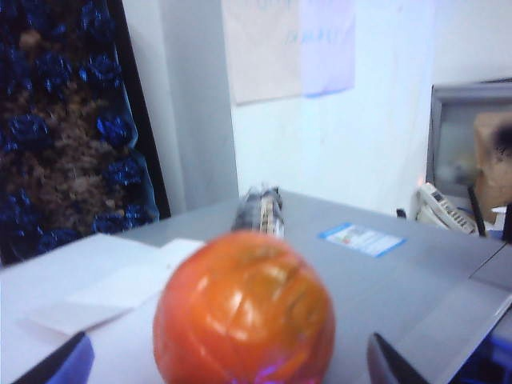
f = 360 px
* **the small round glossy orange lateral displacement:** 3 millimetres right
